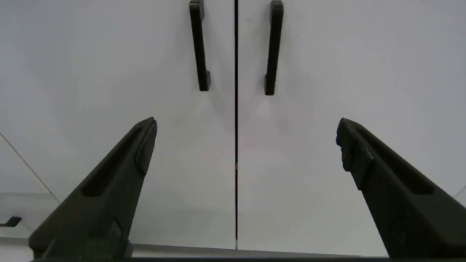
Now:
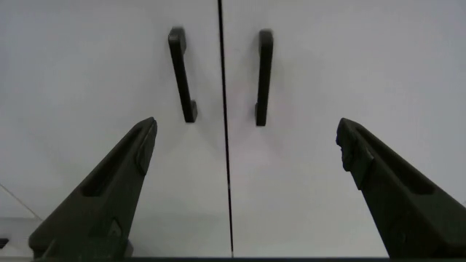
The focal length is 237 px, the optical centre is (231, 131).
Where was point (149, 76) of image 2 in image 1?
[168, 46]
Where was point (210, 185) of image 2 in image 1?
[219, 159]
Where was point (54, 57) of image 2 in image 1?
[82, 26]
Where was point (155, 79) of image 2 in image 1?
[173, 49]
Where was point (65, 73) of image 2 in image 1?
[90, 42]
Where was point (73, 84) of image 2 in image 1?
[97, 53]
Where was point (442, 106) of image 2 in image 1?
[441, 79]
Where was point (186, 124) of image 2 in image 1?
[200, 93]
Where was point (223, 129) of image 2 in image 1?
[234, 99]
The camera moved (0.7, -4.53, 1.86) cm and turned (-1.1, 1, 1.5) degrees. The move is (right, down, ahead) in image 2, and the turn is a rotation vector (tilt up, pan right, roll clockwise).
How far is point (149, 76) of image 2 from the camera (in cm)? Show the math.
In image 1: (168, 46)
Lens distortion: small
Without the rotation = (168, 46) rotated by (1.1, -1, -1.5) degrees = (161, 42)
Shift in y = 42 − 76 = -34 px
Pixels from centre = 42 − 131 = -89 px
Depth = (focal length × move down − pixels from centre × move ahead) / shift = (237 × (-4.53) − (-89) × 1.86) / (-34) = (-1073.61 − (-165.54)) / (-34) = -908.07 / (-34) = 26.7 cm
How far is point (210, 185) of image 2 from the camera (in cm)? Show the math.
In image 1: (219, 159)
Lens distortion: small
Without the rotation = (219, 159) rotated by (1.1, -1, -1.5) degrees = (216, 155)
Shift in y = 155 − 185 = -30 px
Pixels from centre = 155 − 131 = 24 px
Depth = (focal length × move down − pixels from centre × move ahead) / shift = (237 × (-4.53) − 24 × 1.86) / (-30) = (-1073.61 − 44.64) / (-30) = -1118.25 / (-30) = 37.3 cm
